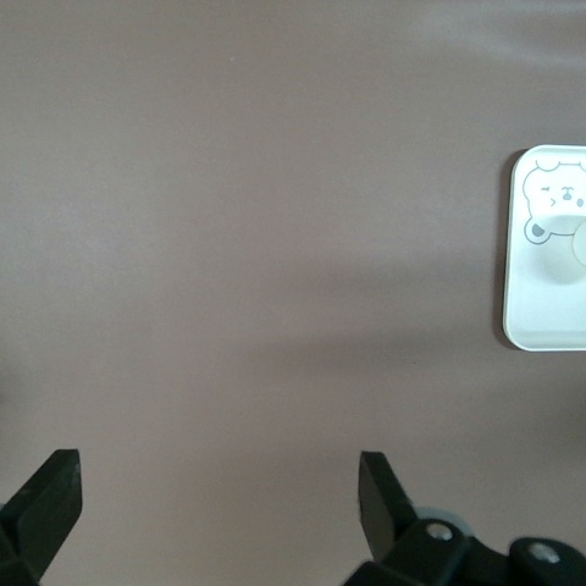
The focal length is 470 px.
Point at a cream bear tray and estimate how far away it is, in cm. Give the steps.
Pixel: (571, 220)
Opposite edges: (570, 147), (570, 349)
Size in pixels = 349 - 147 = 202 px
Real size ≈ 22.2 cm
Depth = focal length * real size / size in pixels = 470 * 22.2 / 202 = 51.7 cm
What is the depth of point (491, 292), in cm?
52.0
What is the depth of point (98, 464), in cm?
50.7
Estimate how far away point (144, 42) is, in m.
0.470
